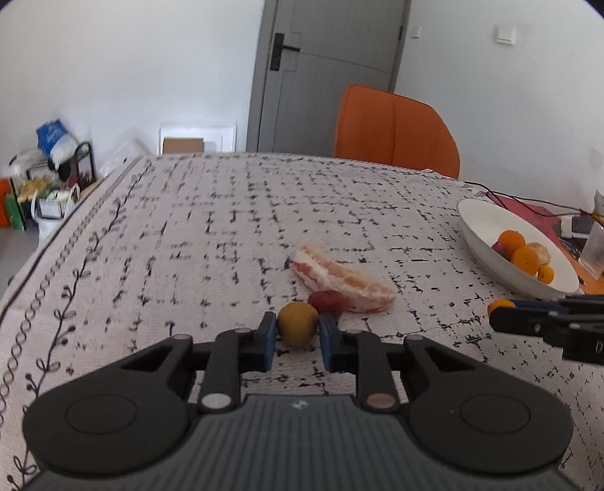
**Question:** Find the distance between point <90, 305> and the camera.
[1] 0.156 m
[2] 0.039 m
[3] 0.078 m
[4] 0.020 m
**Answer:** [1] 0.156 m

**Question:** How far away does the grey door at <325, 76> sit from the point where this was shot?
[1] 1.431 m
[2] 0.754 m
**Answer:** [1] 1.431 m

**Question:** How far apart are the peeled citrus segment at <344, 278> and point <472, 246> in real space, point to point?
[1] 0.344 m
[2] 0.178 m
**Answer:** [2] 0.178 m

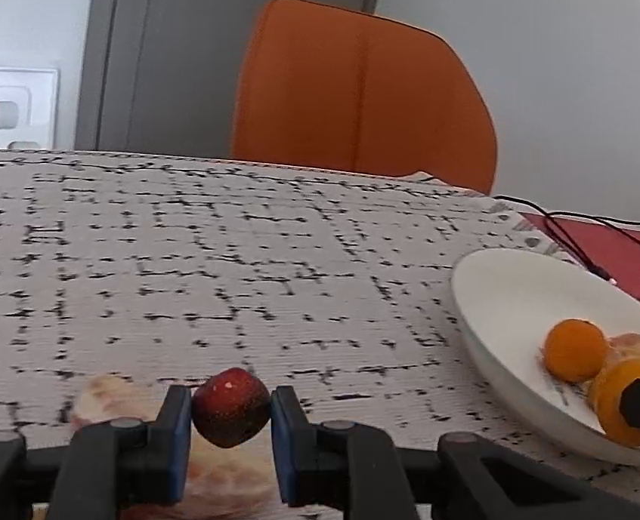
**Question:** Find the distance between point <223, 41> and the camera.
[1] 1.608 m
[2] 2.697 m
**Answer:** [1] 1.608 m

**Question:** How far away does the peeled pomelo segment at <119, 400> sit from the point where this was shot?
[1] 0.106 m
[2] 0.211 m
**Answer:** [2] 0.211 m

**Question:** How far apart are point <255, 90> and the plate at <505, 291> in real space, point to point?
[1] 0.247 m
[2] 0.445 m
**Answer:** [2] 0.445 m

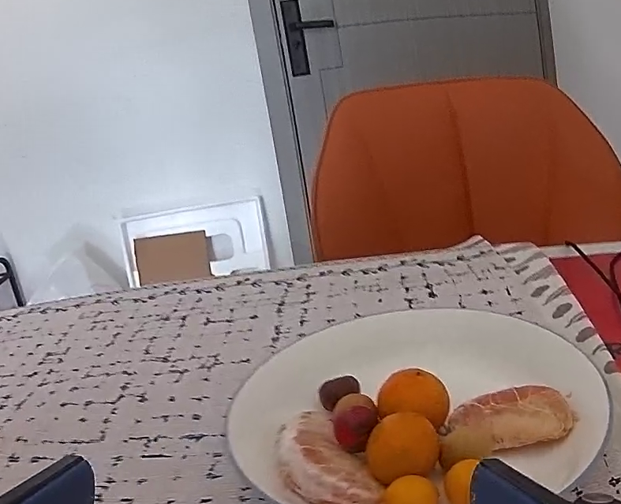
**Question:** Find the distance between the plate at <515, 345> and the camera.
[1] 0.171 m
[2] 0.353 m
**Answer:** [2] 0.353 m

**Question:** How far away does point <447, 181> sit from the point where this was shot?
[1] 1.438 m
[2] 0.518 m
[3] 2.397 m
[4] 0.863 m
**Answer:** [4] 0.863 m

**Question:** How far apart are point <52, 384> and the plate at <515, 345> in real space, point to point?
[1] 0.360 m
[2] 0.785 m
**Answer:** [1] 0.360 m

